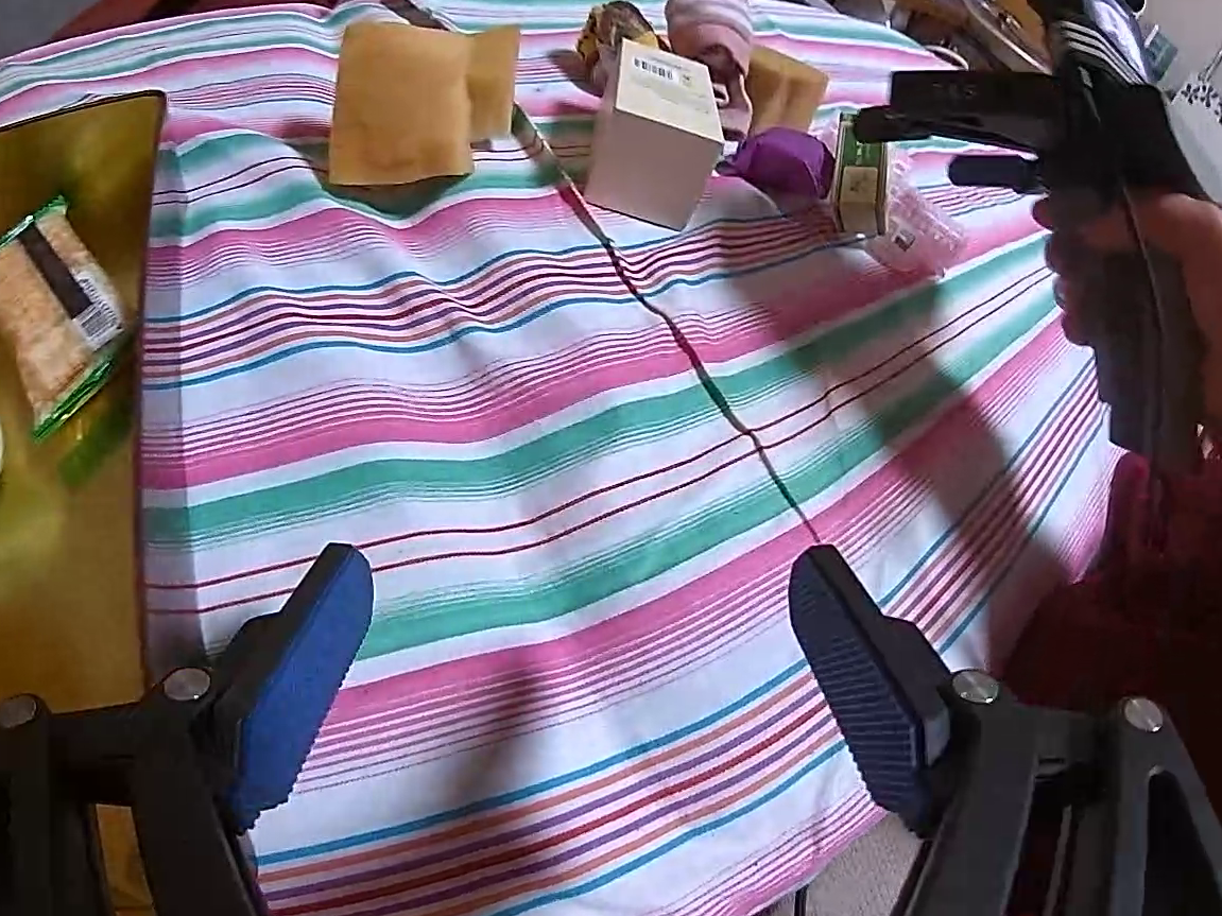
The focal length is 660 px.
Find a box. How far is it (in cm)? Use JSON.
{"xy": [655, 131], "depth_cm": 26.0}
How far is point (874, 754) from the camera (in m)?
0.073
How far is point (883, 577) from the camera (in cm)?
20.1
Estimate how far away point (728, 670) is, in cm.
17.2
